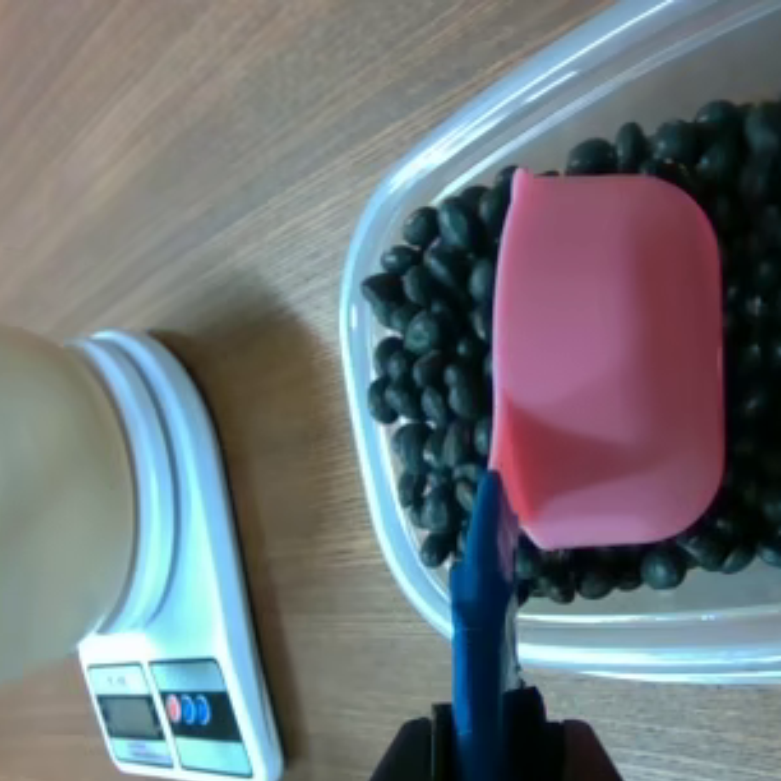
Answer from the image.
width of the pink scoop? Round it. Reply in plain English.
Somewhere near 4 centimetres.

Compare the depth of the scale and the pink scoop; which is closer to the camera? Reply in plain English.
the pink scoop

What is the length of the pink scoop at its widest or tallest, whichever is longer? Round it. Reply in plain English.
6 centimetres end to end.

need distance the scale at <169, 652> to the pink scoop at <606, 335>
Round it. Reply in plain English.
They're about 32 centimetres apart.

